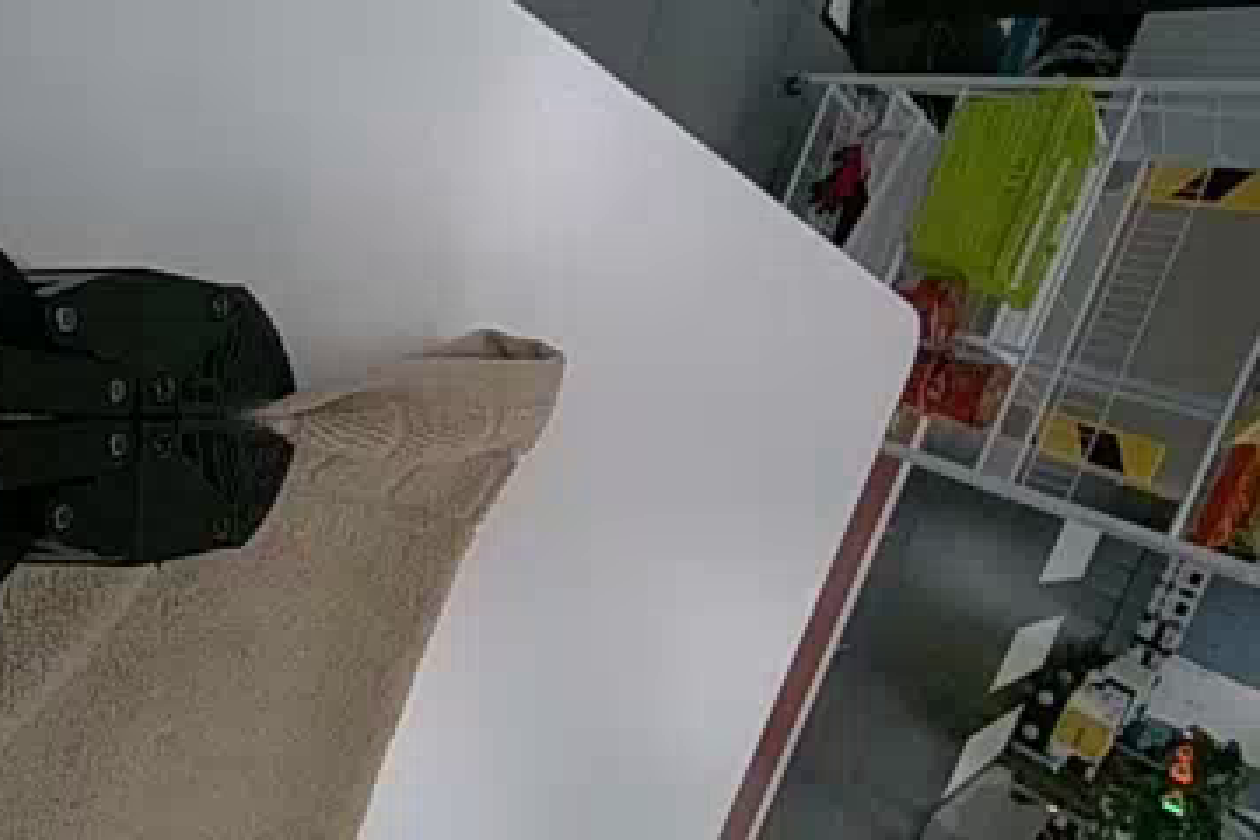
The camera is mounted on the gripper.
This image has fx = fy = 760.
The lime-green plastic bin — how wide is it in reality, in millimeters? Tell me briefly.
About 239 mm across.
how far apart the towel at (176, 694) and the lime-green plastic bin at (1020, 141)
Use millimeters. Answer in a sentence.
It comes to 1532 mm.
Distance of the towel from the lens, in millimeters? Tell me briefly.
218 mm, roughly.
